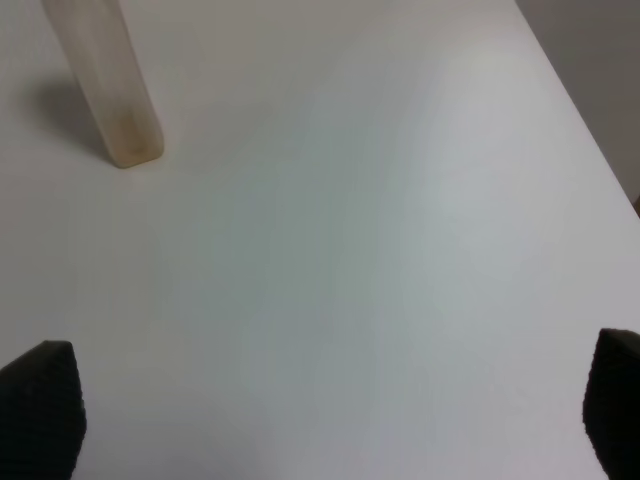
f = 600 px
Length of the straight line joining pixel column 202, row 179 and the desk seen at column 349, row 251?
The distance from pixel column 202, row 179 to the desk seen at column 349, row 251 is 12.7 cm.
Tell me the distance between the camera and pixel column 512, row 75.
The depth at pixel column 512, row 75 is 52.4 cm.
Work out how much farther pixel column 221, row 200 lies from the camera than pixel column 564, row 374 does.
The depth of pixel column 221, row 200 exceeds that of pixel column 564, row 374 by 8.2 cm.
